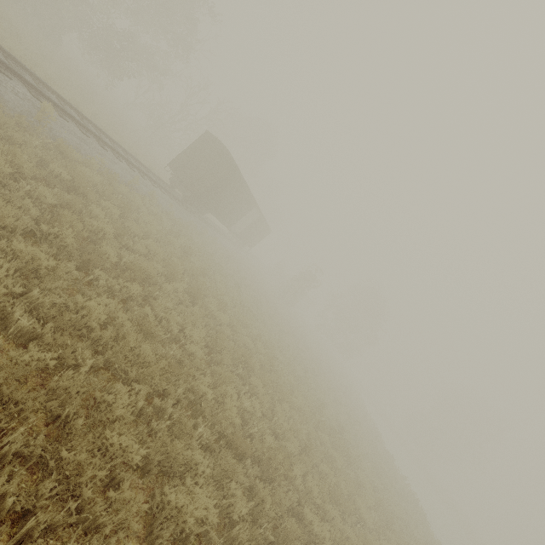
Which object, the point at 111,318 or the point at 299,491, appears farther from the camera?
the point at 299,491

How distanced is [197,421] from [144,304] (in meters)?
3.14

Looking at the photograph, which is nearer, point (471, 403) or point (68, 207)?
point (68, 207)

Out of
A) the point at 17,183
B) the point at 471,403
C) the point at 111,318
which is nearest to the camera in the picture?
the point at 111,318

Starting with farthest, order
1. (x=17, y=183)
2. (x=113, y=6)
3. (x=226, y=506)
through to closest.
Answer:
(x=113, y=6) → (x=17, y=183) → (x=226, y=506)

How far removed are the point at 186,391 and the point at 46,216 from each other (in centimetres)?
480

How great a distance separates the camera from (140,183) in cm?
1427

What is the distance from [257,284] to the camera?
92.7 ft

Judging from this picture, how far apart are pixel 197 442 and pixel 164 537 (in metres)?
1.75

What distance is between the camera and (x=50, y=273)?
4766mm

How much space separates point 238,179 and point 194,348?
51.5ft

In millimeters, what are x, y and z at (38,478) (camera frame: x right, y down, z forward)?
(-2545, 2239, 2967)

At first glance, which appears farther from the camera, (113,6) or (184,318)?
(113,6)

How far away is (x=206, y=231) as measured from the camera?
800 inches

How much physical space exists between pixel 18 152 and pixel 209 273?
9.19 meters

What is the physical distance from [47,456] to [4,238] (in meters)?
3.87

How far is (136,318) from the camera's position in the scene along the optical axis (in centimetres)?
618

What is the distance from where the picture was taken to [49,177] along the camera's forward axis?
293 inches

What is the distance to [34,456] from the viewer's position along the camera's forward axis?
115 inches

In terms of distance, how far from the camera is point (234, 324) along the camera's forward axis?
11.9 meters
